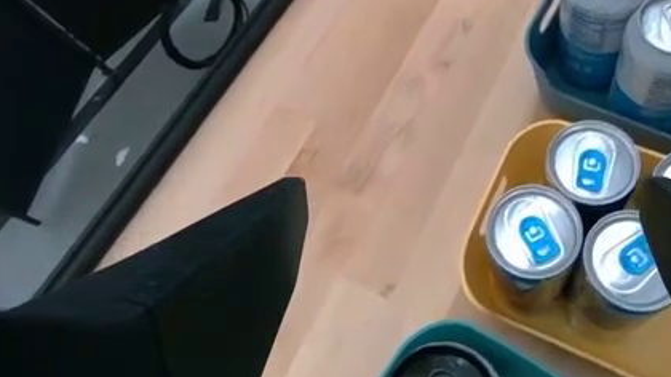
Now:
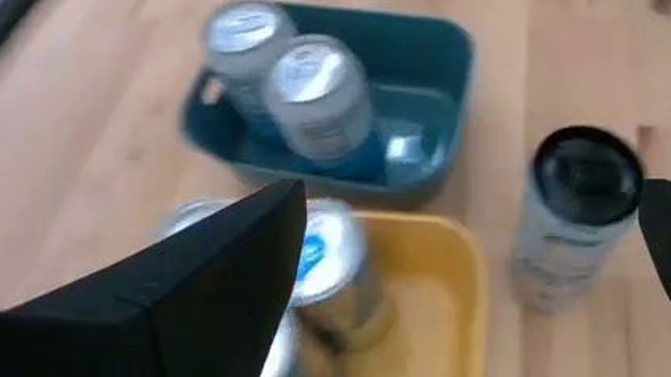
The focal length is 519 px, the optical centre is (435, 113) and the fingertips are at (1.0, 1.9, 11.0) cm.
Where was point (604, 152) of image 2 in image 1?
out of view
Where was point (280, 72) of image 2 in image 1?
[647, 20]
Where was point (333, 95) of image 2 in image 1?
out of view
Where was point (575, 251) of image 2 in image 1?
out of view
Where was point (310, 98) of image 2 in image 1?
out of view
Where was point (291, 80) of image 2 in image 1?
[659, 30]
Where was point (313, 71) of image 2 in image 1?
out of view
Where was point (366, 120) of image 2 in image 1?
out of view
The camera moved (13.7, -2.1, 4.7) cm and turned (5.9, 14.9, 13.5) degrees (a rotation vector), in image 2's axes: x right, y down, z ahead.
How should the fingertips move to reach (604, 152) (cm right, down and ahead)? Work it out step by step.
Match in image 1: out of view, so can't triangulate
Depth by eye ≈ 25.1 cm
Right of the camera = (x − centre x) × depth ÷ focal length = (604 − 435) × 25.1 ÷ 519 = 8.2 cm
Down from the camera = (y − centre y) × depth ÷ focal length = (152 − 113) × 25.1 ÷ 519 = 1.9 cm
Offset = (right, down, depth) − fingertips = (8.2, 1.9, 25.1) − (1.0, 1.9, 11.0) = (7.2, 0.0, 14.1) cm
Between the fingers? no
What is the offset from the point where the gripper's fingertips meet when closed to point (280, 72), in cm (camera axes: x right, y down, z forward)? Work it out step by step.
Match in image 1: (647, 20)
Lens distortion: small
With the camera's turn undone = (647, 20) rotated by (-5.9, -14.9, -13.5) degrees = (482, 50)
Parallax in x = 482 − 280 = 202 px
Pixels from centre = 482 − 435 = 47 px
Depth = (focal length × move right − pixels from centre × move ahead) ÷ parallax = (519 × 13.7 − 47 × 4.7) ÷ 202 = (7110.3 − 220.9) ÷ 202 = 6889.4 ÷ 202 = 34.1 cm
Right of the camera = (x − centre x) × depth ÷ focal length = (280 − 435) × 34.1 ÷ 519 = -10.2 cm
Down from the camera = (y − centre y) × depth ÷ focal length = (72 − 113) × 34.1 ÷ 519 = -2.7 cm
Offset = (right, down, depth) − fingertips = (-10.2, -2.7, 34.1) − (1.0, 1.9, 11.0) = (-11.2, -4.6, 23.1) cm
Between the fingers? no
